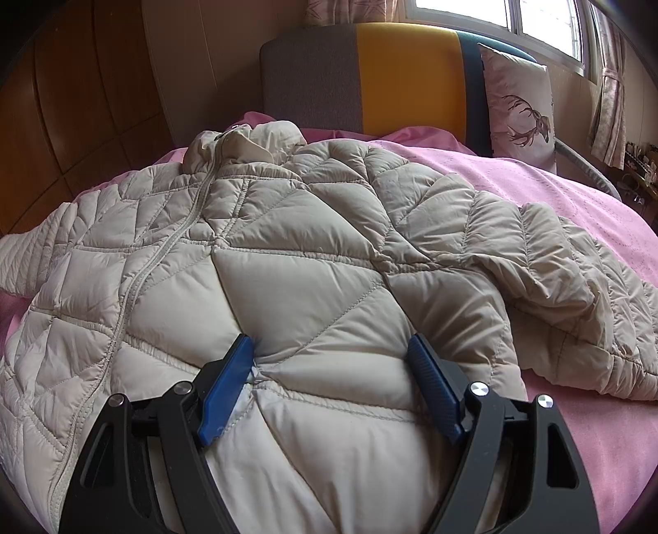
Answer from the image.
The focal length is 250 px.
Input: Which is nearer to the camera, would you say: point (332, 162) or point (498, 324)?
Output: point (498, 324)
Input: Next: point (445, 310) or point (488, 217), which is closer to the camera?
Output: point (445, 310)
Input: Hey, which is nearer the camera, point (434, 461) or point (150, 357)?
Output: point (434, 461)
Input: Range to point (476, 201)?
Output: 6.1 inches
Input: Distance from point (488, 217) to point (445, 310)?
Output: 3.1 inches
